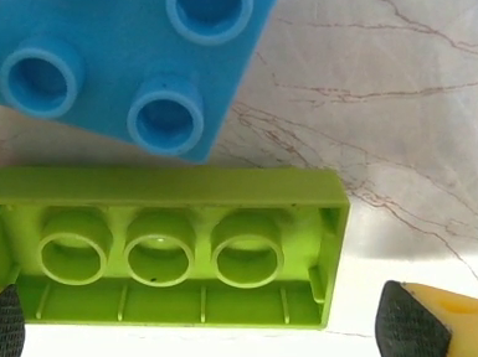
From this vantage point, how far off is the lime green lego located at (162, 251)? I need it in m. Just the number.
0.10
